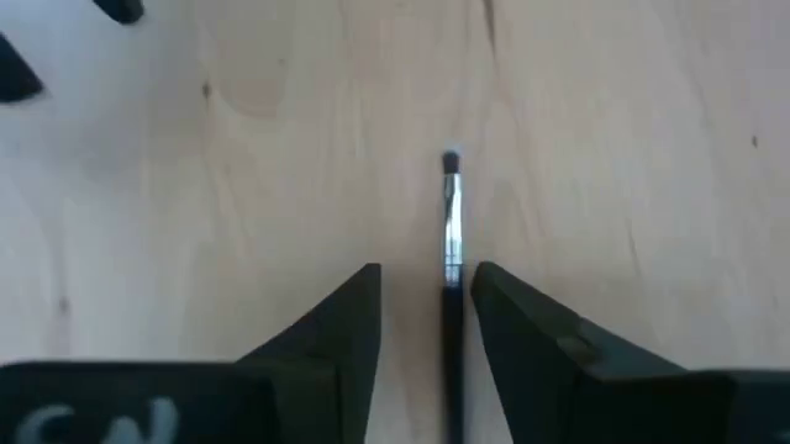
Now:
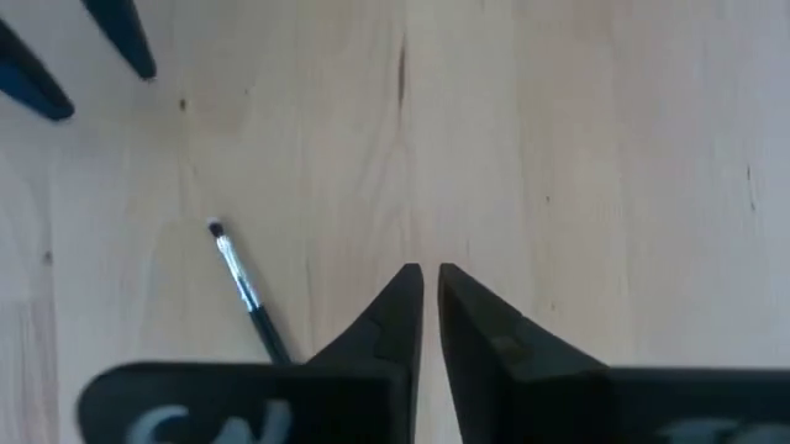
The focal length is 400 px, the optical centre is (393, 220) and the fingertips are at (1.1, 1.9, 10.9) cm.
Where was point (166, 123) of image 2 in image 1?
[187, 120]
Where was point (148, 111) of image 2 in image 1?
[166, 107]
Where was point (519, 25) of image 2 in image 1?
out of view
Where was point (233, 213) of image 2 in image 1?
[279, 220]
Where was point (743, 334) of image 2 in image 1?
out of view
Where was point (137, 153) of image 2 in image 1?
[157, 161]
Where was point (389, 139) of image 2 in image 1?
[484, 88]
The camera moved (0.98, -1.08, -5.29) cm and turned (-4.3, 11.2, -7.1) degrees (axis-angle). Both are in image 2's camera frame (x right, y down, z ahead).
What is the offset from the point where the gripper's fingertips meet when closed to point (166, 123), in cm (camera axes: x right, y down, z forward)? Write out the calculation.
Match in image 1: (187, 120)
Lens distortion: small
Without the rotation = (187, 120) rotated by (4.3, -11.2, 7.1) degrees = (87, 37)
Shift in y = 37 − 123 = -86 px
Pixels from centre = 37 − 220 = -183 px
Depth = (focal length × move down − pixels from centre × move ahead) / shift = (400 × (-1.08) − (-183) × (-5.29)) / (-86) = (-432 − 968.07) / (-86) = -1400.07 / (-86) = 16.3 cm
Right of the camera = (x − centre x) × depth / focal length = (166 − 393) × 16.3 / 400 = -9.3 cm
Down from the camera = (y − centre y) × depth / focal length = (123 − 220) × 16.3 / 400 = -4.0 cm
Offset = (right, down, depth) − fingertips = (-9.3, -4.0, 16.3) − (1.1, 1.9, 10.9) = (-10.4, -5.9, 5.4) cm
Between the fingers? no
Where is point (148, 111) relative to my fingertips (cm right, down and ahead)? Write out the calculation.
Match in image 1: (166, 107)
Lens distortion: small
Without the rotation = (166, 107) rotated by (4.3, -11.2, 7.1) degrees = (61, 17)
Shift in y = 17 − 111 = -94 px
Pixels from centre = 17 − 220 = -203 px
Depth = (focal length × move down − pixels from centre × move ahead) / shift = (400 × (-1.08) − (-203) × (-5.29)) / (-94) = (-432 − 1073.87) / (-94) = -1505.87 / (-94) = 16.0 cm
Right of the camera = (x − centre x) × depth / focal length = (148 − 393) × 16.0 / 400 = -9.8 cm
Down from the camera = (y − centre y) × depth / focal length = (111 − 220) × 16.0 / 400 = -4.4 cm
Offset = (right, down, depth) − fingertips = (-9.8, -4.4, 16.0) − (1.1, 1.9, 10.9) = (-10.9, -6.3, 5.1) cm
Between the fingers? no
